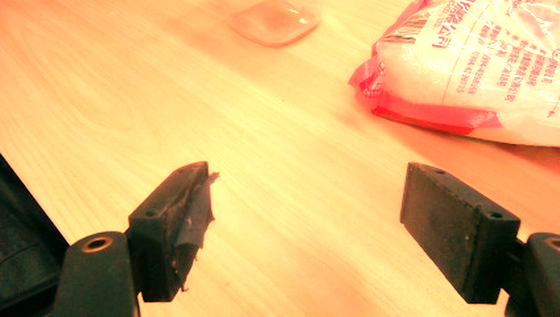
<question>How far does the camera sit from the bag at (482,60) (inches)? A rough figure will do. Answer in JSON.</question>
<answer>{"answer_in": 6}</answer>
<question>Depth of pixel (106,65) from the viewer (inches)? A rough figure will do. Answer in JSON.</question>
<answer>{"answer_in": 9}</answer>
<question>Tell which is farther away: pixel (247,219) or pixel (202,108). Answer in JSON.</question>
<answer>{"answer": "pixel (202,108)"}</answer>
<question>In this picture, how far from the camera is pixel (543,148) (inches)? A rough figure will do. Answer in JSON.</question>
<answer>{"answer_in": 7}</answer>
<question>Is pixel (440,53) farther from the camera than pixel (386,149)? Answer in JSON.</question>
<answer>{"answer": false}</answer>
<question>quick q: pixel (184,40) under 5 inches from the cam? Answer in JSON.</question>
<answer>{"answer": false}</answer>
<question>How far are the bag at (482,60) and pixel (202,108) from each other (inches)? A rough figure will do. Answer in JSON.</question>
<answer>{"answer_in": 6}</answer>
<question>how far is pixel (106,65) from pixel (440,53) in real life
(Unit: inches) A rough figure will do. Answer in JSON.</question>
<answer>{"answer_in": 9}</answer>
